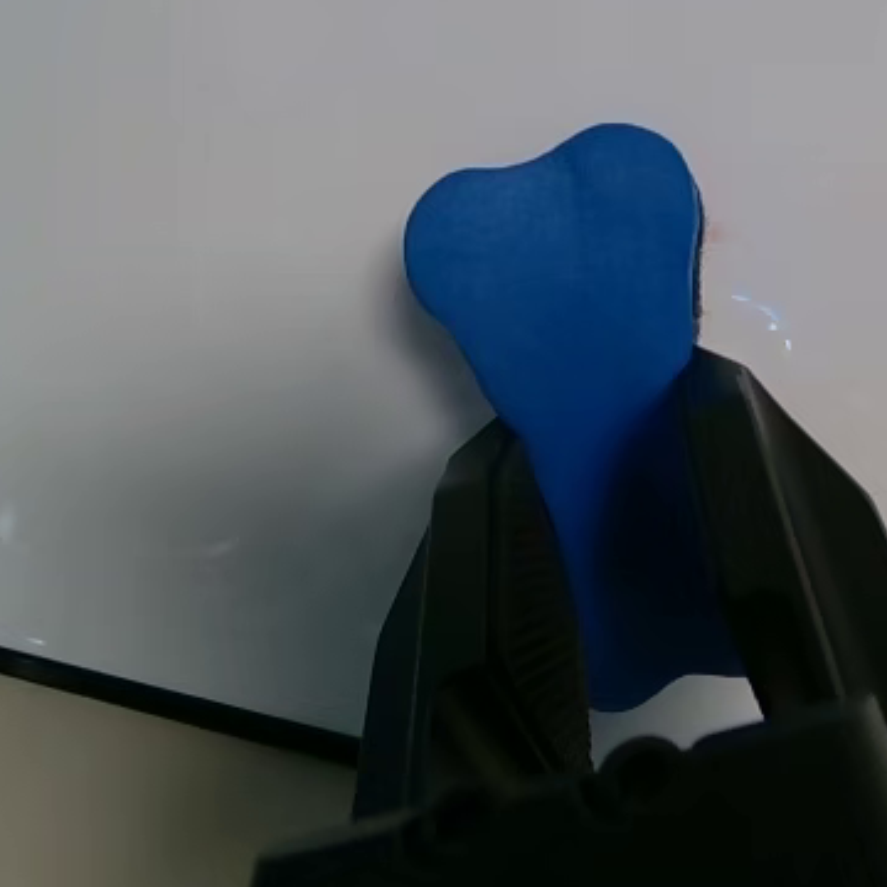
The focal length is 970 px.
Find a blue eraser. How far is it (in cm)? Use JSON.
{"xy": [567, 314], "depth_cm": 12.6}
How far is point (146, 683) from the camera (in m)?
0.166
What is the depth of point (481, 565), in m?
0.098
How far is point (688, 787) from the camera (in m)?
0.065
